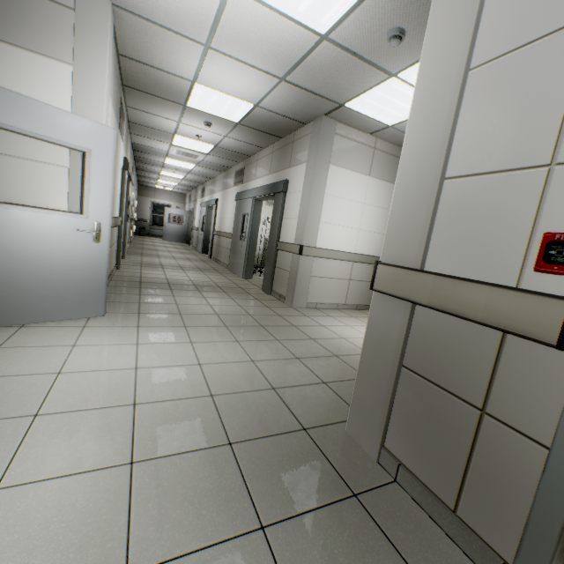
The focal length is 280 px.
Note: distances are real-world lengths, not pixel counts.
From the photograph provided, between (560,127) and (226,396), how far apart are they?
2263mm

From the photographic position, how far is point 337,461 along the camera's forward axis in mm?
1611

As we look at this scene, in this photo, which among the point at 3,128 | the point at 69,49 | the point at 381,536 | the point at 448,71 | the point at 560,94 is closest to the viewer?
the point at 560,94

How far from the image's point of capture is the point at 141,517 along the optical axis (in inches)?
45.2

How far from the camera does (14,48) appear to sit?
2.66 meters

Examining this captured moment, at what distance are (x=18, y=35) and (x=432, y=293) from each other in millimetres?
4200

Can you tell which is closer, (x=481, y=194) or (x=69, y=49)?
(x=481, y=194)

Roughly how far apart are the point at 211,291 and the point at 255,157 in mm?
4100

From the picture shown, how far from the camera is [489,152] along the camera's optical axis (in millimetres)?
1238

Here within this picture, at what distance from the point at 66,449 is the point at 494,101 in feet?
8.51

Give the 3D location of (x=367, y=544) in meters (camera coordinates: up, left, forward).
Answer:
(-1.10, -0.36, 1.18)

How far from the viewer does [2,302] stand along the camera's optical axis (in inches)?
100.0

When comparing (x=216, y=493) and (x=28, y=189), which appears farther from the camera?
(x=28, y=189)

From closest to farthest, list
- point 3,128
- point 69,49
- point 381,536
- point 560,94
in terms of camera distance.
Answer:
point 560,94
point 381,536
point 3,128
point 69,49

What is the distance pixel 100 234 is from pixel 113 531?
275cm

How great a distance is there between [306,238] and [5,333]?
3987mm

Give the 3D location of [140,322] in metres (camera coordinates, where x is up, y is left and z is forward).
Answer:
(-0.48, 1.64, 3.27)

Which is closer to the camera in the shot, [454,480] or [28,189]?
[454,480]

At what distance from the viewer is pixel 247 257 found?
24.6 feet

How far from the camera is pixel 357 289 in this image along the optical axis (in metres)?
5.75

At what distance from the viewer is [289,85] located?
3.92 m

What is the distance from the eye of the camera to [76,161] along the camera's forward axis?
3.01 m

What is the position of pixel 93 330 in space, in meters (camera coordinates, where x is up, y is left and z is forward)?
(-0.49, 1.92, 2.88)
